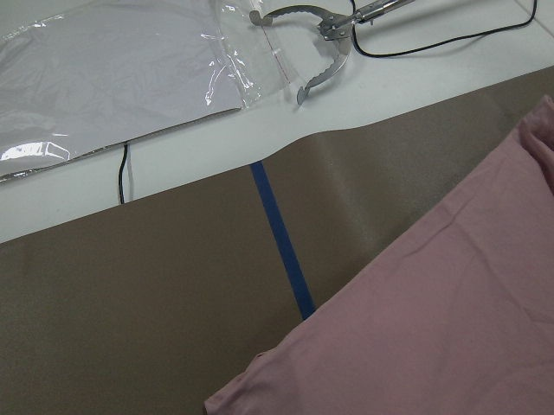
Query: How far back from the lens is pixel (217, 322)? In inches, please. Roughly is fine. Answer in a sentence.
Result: The camera is separated from pixel (217, 322) by 11 in.
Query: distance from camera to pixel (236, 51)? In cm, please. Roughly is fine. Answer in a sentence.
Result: Seen from the camera, pixel (236, 51) lies at a depth of 55 cm.
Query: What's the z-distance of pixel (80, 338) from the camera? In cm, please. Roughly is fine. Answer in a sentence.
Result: Along the camera's viewing axis, pixel (80, 338) is 27 cm out.
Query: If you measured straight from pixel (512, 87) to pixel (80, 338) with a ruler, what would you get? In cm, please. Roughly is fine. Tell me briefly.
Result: Straight-line distance, pixel (512, 87) to pixel (80, 338): 39 cm.
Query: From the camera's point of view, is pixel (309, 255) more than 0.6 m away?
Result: No.
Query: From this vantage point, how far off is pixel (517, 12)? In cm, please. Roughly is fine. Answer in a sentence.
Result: The range from the camera to pixel (517, 12) is 53 cm.
